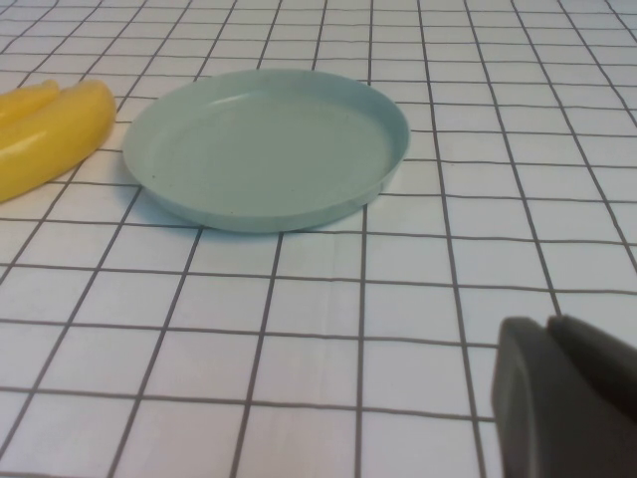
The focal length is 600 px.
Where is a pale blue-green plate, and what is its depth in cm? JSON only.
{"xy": [264, 144], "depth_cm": 42.9}
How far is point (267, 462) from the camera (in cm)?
25.1
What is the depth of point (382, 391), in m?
0.276
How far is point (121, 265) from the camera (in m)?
0.342
